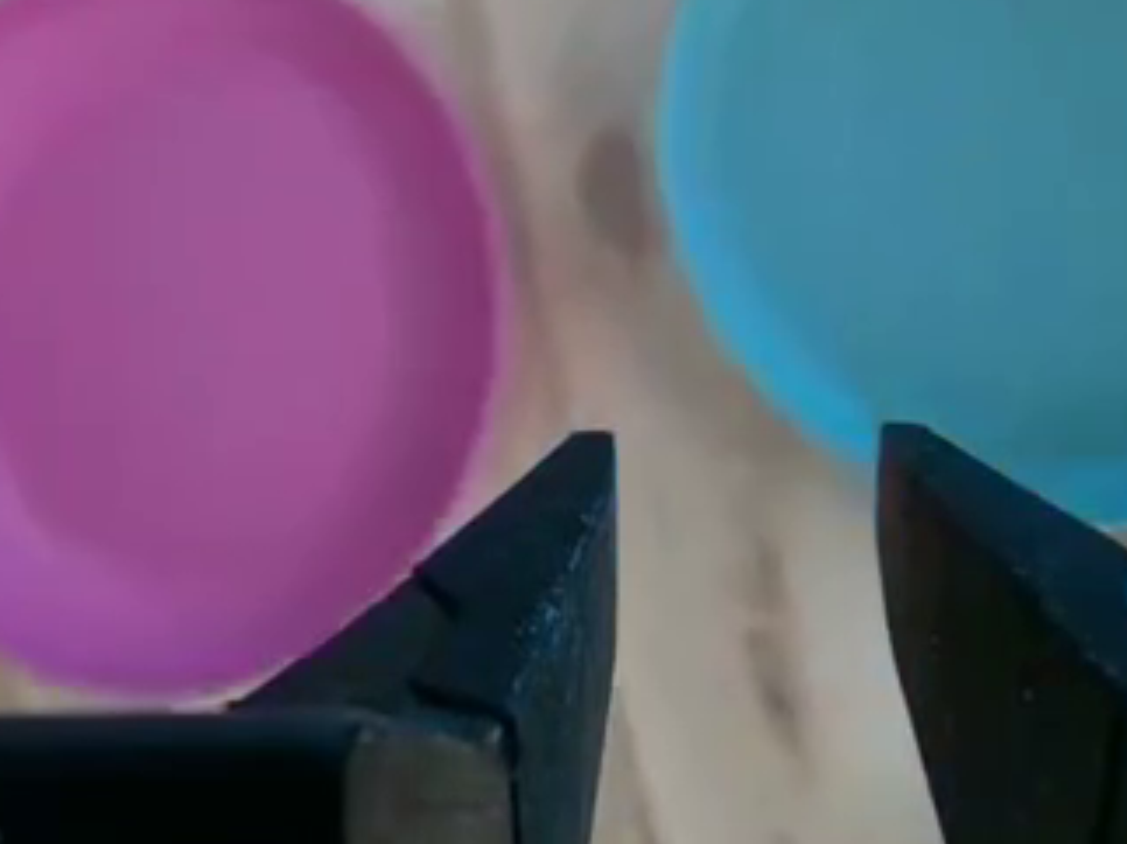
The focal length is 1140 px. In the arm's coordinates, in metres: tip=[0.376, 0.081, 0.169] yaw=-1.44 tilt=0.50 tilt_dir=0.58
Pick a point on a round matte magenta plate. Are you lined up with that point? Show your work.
Round matte magenta plate: pixel (166, 313)
Going straight down, the gripper lands at: (850, 415)
Error right in the image ≈ -0.188 m
Error up in the image ≈ 0.027 m
Image right, in the arm's axes = (cos(yaw), sin(yaw)) = (cos(-1.44), sin(-1.44)) = (0.130, -0.991)
Image up, in the arm's axes = (-sin(yaw), cos(yaw)) = (0.991, 0.130)
Move = error right × image right + error up × image up = -0.188 × (0.130, -0.991) + 0.027 × (0.991, 0.130) = (0.002, 0.190) m
Target = tip + move = (0.376, 0.081) + (0.002, 0.190) = (0.378, 0.271) m
Length of the move = √(0.002² + 0.190²) = 0.190 m
Lined up (within 0.02 m)? 0.190 ≥ 0.02, so no
